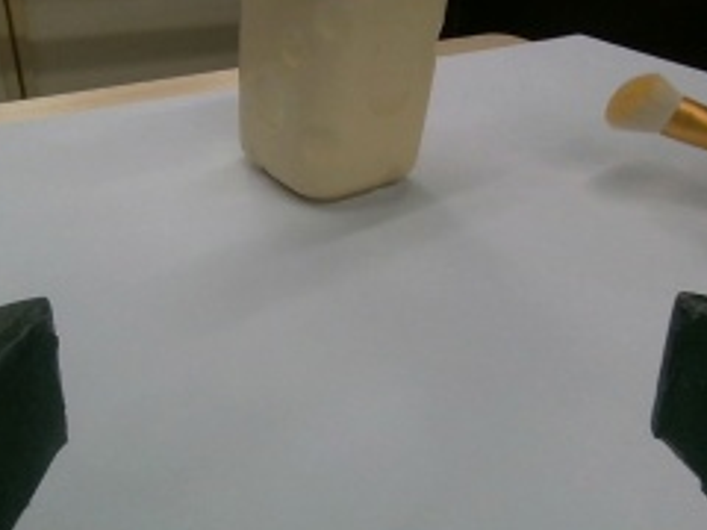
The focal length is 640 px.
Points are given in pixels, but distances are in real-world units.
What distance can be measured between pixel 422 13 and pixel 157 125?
0.608 feet

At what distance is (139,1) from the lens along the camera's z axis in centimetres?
145.5

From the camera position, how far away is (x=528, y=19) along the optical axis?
55.49 inches

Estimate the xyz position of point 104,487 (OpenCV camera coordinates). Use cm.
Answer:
(-7.1, 6.4, 17.5)

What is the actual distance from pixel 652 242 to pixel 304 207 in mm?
177

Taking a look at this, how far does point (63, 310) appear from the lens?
23.7 cm

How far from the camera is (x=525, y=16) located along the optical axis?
1.412m

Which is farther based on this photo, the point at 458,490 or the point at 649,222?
the point at 649,222

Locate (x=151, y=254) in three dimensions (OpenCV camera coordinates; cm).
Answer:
(-9.0, -0.5, 27.6)

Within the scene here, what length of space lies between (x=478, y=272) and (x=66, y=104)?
342 millimetres

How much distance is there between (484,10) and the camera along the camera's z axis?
1.505 metres

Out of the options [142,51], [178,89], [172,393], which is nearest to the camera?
[172,393]

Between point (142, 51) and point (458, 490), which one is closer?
point (458, 490)

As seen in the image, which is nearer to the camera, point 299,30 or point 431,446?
point 431,446

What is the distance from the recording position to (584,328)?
26.8 centimetres

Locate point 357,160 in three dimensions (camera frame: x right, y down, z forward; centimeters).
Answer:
(0.1, -5.2, 32.4)

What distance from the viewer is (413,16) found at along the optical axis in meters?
0.300

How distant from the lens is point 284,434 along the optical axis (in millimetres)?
200

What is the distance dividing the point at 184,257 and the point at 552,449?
0.546 feet

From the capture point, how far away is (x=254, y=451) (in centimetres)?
19.4

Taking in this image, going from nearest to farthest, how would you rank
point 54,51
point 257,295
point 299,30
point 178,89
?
point 257,295 → point 299,30 → point 178,89 → point 54,51

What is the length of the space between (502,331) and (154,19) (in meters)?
1.486

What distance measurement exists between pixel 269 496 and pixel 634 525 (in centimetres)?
10.6
